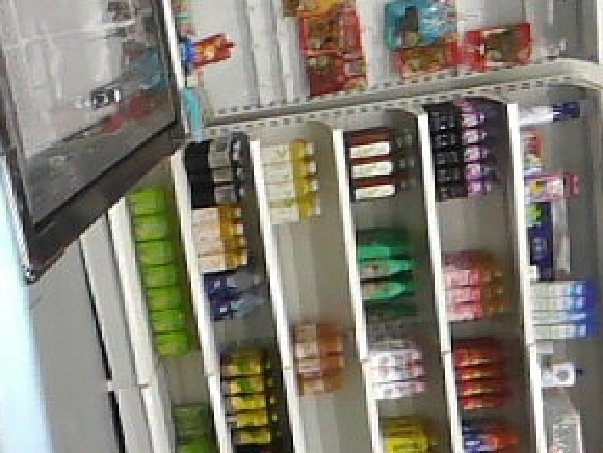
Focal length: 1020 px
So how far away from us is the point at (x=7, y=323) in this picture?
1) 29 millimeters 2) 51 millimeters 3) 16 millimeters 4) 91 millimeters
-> 4
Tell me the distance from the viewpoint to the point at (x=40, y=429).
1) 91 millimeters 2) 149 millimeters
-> 1
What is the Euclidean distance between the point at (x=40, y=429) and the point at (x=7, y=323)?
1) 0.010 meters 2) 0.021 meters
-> 1
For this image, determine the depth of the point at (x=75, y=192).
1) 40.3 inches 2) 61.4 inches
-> 1
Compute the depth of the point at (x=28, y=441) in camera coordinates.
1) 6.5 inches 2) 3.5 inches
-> 2
